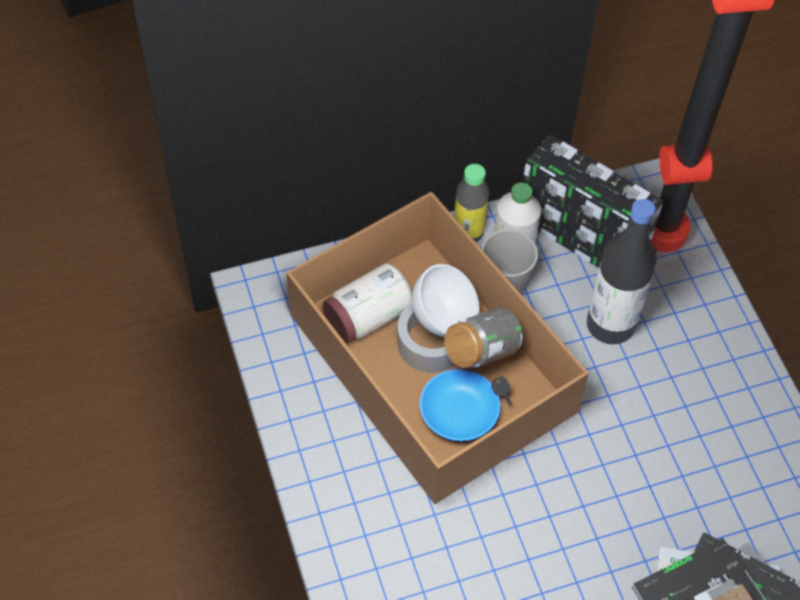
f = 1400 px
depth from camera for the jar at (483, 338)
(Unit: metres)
1.96 metres
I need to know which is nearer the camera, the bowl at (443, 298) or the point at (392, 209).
The bowl at (443, 298)
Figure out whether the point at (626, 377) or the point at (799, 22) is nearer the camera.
The point at (626, 377)
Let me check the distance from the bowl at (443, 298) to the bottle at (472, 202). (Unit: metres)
0.16 metres
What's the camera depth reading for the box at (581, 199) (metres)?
2.09 metres
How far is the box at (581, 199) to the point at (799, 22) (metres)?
1.54 metres
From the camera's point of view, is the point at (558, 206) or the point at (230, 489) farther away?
The point at (230, 489)
